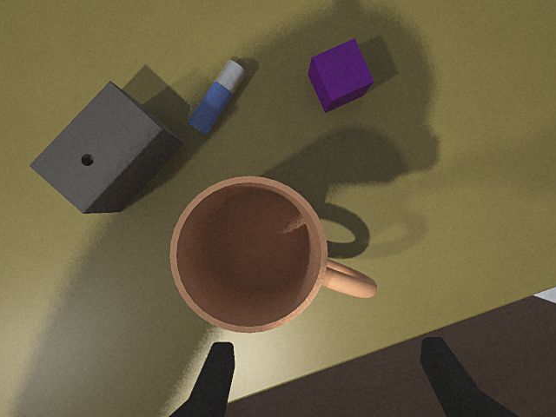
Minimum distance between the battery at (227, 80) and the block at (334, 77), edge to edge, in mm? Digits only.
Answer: 42
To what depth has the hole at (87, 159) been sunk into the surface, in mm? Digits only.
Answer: 7
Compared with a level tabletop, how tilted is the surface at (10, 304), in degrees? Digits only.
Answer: 0
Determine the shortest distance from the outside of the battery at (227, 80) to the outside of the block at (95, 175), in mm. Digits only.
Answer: 11
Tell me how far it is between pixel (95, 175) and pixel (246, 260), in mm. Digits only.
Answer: 104
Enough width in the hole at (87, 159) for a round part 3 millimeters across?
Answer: yep
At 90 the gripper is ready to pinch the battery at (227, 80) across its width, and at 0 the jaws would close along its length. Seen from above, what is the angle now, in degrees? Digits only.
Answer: 56
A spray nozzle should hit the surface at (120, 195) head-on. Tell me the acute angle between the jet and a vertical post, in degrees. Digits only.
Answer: 90
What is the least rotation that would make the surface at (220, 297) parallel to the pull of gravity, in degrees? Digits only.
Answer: 0
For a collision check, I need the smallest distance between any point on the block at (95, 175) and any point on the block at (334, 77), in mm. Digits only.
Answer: 97
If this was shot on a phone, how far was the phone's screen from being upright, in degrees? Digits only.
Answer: 90
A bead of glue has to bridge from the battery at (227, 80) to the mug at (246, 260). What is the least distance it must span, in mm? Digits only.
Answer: 41
